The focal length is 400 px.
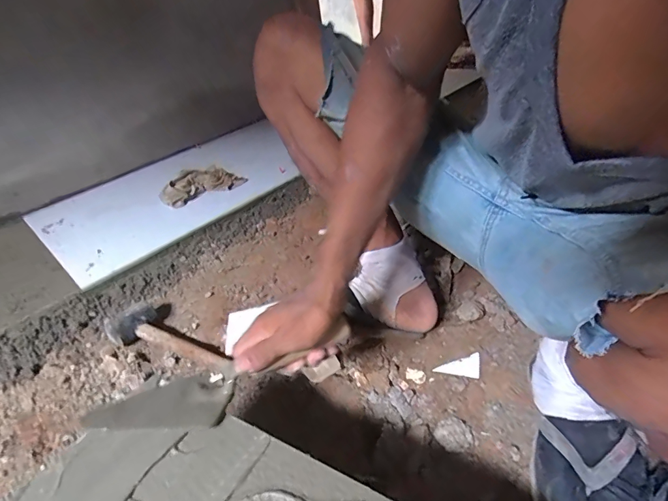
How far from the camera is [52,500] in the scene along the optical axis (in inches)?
13.68

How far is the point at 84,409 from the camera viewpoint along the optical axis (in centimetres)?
63.4

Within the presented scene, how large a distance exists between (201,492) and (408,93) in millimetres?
415

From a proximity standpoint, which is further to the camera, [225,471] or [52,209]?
[52,209]

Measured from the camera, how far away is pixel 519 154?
0.305m

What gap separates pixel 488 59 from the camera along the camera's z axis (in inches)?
9.38

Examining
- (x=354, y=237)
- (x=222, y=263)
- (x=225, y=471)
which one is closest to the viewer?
(x=225, y=471)

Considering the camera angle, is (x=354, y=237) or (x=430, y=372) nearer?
(x=354, y=237)

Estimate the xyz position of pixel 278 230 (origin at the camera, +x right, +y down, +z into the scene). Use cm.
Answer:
(-13.8, -4.9, 98.7)

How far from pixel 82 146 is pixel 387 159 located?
4.332ft

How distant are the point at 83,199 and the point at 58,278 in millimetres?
423

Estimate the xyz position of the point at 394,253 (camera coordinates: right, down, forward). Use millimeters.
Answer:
(92, 4, 605)

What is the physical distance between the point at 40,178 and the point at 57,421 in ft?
3.087

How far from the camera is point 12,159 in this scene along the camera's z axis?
1140 mm

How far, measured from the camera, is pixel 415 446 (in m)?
0.519

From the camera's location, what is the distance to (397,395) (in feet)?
1.869

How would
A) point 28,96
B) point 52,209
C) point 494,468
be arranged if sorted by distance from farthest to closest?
point 52,209 → point 28,96 → point 494,468

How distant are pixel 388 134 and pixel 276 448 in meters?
0.325

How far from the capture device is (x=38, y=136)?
1.182 m

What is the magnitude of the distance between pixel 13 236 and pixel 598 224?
52.11 inches

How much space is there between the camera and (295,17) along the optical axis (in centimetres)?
53.4

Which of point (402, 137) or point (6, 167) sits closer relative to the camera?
point (402, 137)

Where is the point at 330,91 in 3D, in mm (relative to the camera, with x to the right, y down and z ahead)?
(-5, -206, 515)
